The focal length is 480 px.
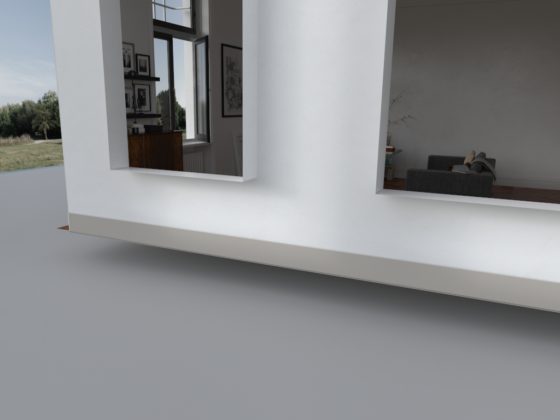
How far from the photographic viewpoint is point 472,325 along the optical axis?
4.59 meters

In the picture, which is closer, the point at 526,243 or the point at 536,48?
the point at 526,243

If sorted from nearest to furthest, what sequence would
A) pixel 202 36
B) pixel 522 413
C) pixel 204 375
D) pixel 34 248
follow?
pixel 522 413
pixel 204 375
pixel 34 248
pixel 202 36

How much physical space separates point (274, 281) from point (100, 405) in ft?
8.72

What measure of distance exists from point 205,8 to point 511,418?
772 centimetres

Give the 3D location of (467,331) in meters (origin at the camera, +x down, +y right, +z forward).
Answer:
(1.02, 1.73, 4.47)

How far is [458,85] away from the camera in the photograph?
1022 centimetres

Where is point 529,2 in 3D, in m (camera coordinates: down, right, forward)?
(-4.23, 4.83, 9.41)

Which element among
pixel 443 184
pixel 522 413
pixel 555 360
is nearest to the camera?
pixel 522 413

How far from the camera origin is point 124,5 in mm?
6562

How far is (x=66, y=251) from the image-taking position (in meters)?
6.63

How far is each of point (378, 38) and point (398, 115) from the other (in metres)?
7.01

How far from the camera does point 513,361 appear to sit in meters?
3.96

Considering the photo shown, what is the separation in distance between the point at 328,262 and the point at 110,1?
3492mm

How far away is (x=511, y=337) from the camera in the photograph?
4.37 meters

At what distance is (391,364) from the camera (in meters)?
3.88

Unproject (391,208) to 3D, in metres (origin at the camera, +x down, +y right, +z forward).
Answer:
(-0.11, 1.01, 4.38)

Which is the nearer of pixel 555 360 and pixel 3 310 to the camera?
pixel 555 360

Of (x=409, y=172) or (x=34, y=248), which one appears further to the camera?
(x=409, y=172)

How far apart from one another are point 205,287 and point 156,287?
1.80 feet

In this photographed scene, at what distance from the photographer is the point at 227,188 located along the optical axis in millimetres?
5054

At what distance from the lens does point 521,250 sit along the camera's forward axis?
401 centimetres

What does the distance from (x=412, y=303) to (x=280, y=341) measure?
164 centimetres
